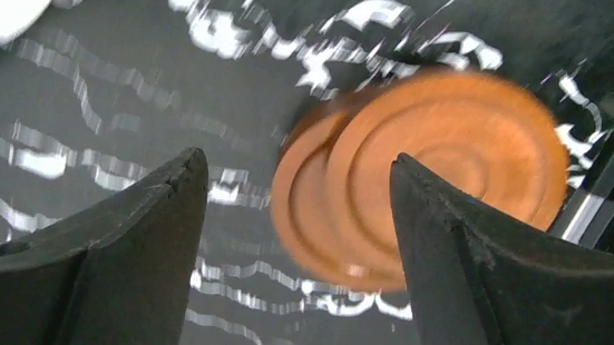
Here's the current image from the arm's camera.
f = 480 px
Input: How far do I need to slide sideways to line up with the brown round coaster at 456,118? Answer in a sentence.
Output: Measured sideways from the fingers, the position of the brown round coaster at 456,118 is 6.8 centimeters to the right.
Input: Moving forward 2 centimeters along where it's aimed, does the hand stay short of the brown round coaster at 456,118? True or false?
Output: True.
